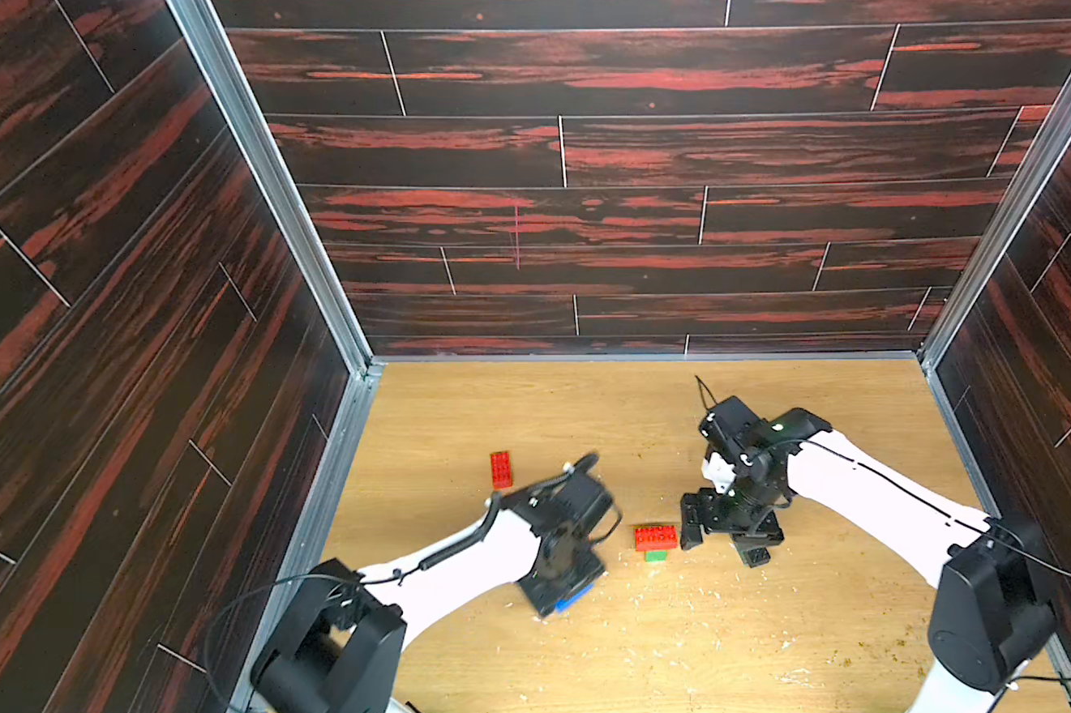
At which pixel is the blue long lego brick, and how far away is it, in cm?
(563, 604), 85.1 cm
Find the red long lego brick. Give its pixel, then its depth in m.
(653, 537), 0.906 m
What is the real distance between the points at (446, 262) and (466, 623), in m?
0.615
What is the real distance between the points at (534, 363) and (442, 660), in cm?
59.8
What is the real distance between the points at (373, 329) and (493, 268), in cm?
31.6
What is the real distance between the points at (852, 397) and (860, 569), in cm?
35.9
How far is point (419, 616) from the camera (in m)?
0.480
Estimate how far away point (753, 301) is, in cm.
113.7
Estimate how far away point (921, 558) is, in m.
0.507
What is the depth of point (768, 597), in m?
0.909
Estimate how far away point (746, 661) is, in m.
0.854
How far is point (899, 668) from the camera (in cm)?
84.4
